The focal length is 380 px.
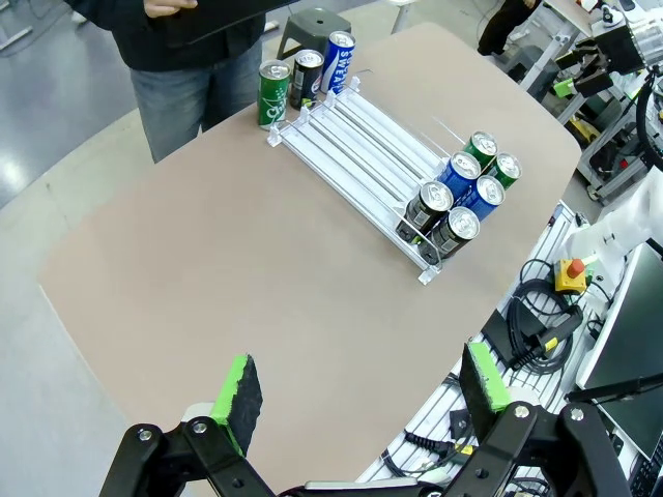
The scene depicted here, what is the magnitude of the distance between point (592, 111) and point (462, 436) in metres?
2.581

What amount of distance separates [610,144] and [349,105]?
2314mm

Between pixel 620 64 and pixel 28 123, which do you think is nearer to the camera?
pixel 620 64

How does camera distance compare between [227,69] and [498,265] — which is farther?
[227,69]

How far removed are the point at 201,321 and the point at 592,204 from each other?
8.318 ft

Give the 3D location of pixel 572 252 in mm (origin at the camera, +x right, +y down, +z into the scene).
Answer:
(647, -3, 864)

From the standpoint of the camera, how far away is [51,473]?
991 mm

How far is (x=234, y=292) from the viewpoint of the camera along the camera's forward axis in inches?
21.43

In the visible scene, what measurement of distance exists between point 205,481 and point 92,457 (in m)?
1.071

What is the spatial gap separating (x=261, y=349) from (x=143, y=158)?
1.434 m

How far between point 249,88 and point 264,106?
390 millimetres

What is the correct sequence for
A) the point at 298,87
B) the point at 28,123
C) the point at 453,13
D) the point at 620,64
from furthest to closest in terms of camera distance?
1. the point at 453,13
2. the point at 28,123
3. the point at 298,87
4. the point at 620,64

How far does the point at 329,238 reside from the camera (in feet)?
1.996

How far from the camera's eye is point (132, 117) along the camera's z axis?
5.407 feet

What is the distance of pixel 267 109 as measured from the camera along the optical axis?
2.047ft

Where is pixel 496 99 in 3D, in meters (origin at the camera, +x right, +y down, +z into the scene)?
(0.430, -0.399, 0.854)

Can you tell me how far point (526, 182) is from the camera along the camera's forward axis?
2.485 ft

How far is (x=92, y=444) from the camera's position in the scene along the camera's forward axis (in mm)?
1093

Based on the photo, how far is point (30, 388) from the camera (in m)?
1.096

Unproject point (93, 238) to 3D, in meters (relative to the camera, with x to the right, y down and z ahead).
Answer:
(-0.388, -0.024, 0.528)

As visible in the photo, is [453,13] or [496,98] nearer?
[496,98]

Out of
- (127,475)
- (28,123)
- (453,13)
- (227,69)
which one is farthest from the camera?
(453,13)

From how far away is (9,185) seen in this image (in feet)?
4.495
